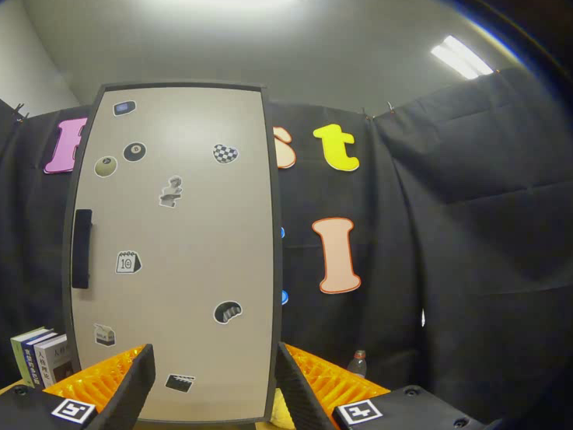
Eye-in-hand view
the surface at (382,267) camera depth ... 88.6 centimetres
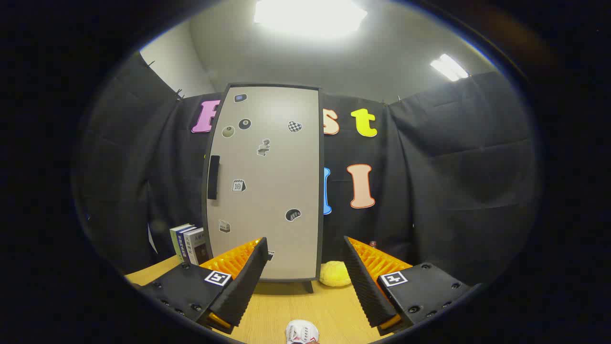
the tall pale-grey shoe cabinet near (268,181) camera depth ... 45.6 centimetres
